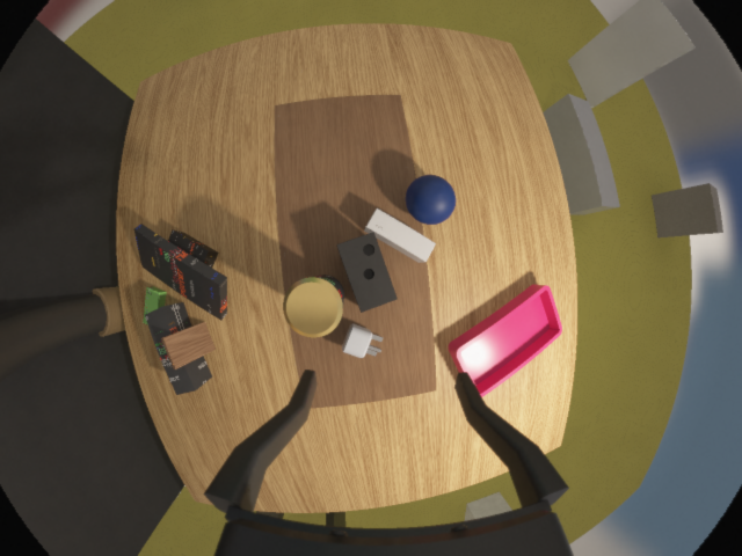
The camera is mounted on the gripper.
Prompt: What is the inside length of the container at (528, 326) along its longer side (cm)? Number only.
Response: 17.6

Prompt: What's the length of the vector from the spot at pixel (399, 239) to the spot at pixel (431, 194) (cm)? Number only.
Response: 6.9

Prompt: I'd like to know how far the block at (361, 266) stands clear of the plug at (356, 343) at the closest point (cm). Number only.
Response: 2.4

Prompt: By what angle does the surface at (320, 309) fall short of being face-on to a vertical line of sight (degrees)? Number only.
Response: 0

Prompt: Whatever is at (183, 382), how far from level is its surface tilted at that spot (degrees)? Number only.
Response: 1

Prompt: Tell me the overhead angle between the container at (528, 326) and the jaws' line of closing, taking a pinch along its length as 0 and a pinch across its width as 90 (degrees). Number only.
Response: 31

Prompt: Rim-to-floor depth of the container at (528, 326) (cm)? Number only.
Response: 2.7

